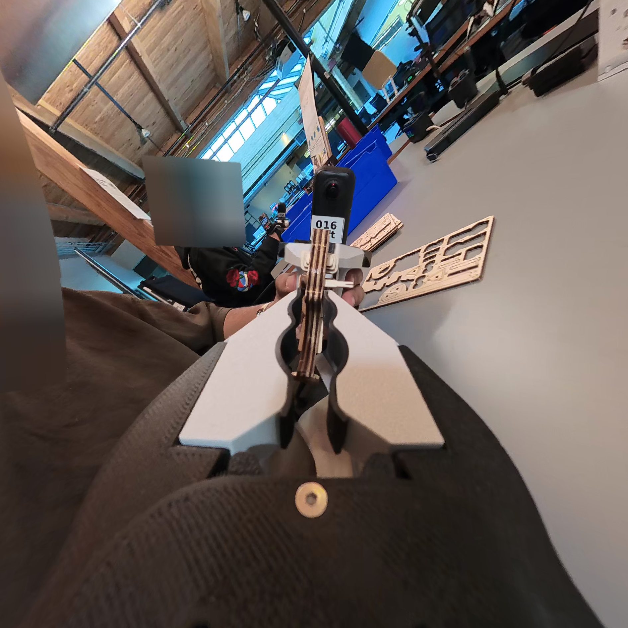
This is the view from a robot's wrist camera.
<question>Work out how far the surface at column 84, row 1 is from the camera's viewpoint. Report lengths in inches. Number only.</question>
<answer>64.0</answer>
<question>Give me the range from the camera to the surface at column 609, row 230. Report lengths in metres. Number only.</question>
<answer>0.170</answer>
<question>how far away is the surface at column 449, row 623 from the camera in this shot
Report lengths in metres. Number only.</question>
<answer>0.037</answer>
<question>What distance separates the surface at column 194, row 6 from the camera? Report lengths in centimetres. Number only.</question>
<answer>347.6</answer>
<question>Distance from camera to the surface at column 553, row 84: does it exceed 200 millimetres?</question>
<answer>Yep</answer>
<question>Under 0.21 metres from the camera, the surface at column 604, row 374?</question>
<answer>Yep</answer>
